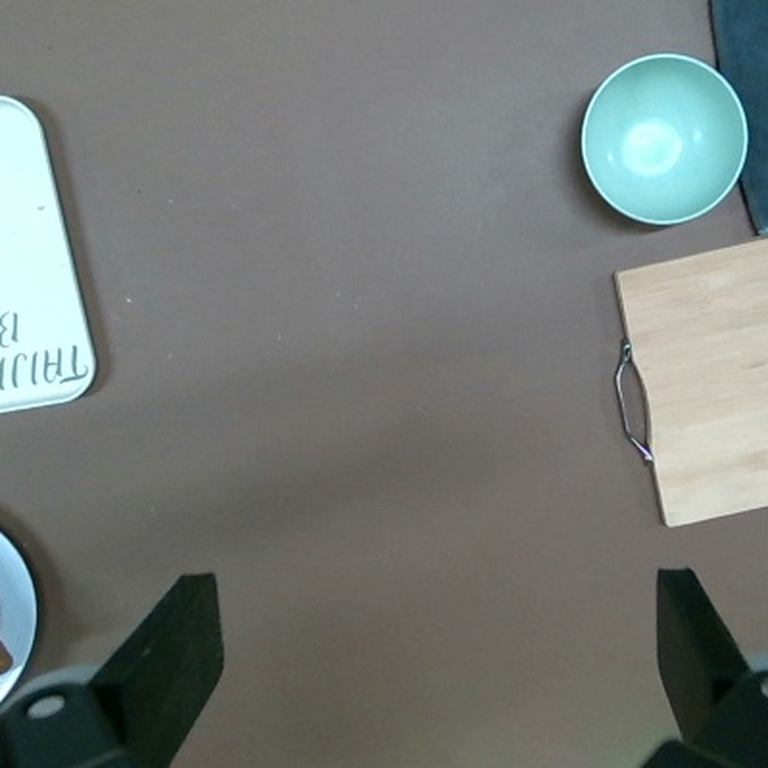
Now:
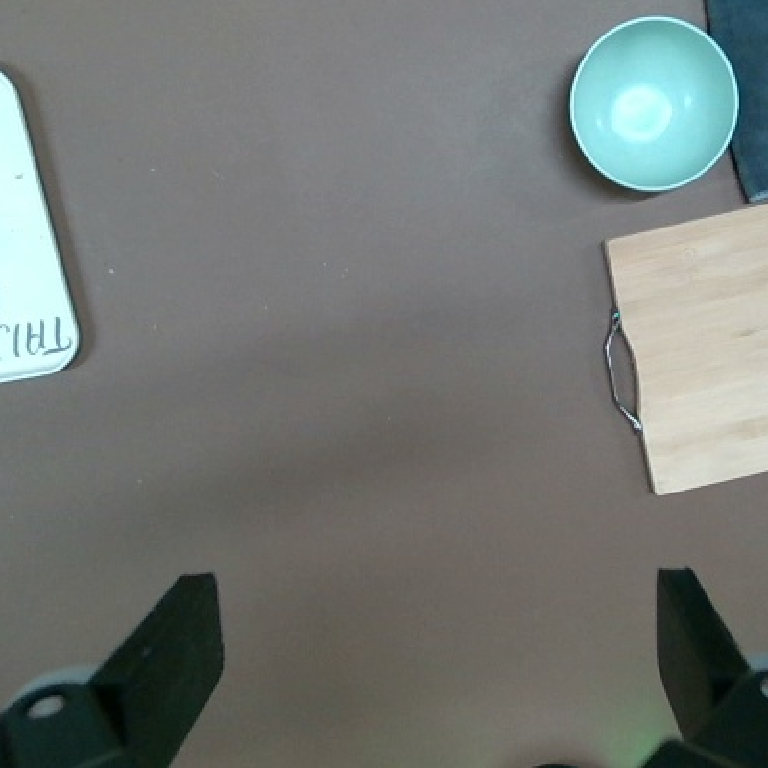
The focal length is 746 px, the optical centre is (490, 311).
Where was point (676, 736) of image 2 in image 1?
on the gripper
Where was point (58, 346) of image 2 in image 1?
[75, 374]
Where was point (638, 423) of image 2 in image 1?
[649, 454]
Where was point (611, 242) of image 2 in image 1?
[622, 274]
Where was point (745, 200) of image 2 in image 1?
[755, 233]
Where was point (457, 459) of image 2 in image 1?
[468, 490]
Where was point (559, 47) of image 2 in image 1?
[571, 82]
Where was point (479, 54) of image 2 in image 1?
[491, 90]
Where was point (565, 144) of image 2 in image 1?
[576, 178]
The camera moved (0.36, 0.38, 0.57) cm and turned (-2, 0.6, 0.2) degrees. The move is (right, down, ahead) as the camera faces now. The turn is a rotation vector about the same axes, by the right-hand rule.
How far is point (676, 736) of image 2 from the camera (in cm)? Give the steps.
Match in image 1: it moves with the camera, so can't triangulate
Depth by eye: about 71.9 cm
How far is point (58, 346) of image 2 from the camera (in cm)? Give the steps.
Match in image 1: (75, 374)
Lens distortion: small
Corrected for the turn = (75, 374) rotated by (2, -0.6, -0.2) degrees = (66, 350)
Disparity in x = 66 - 58 = 8 px, too small to triangulate
Depth by eye: about 63.7 cm
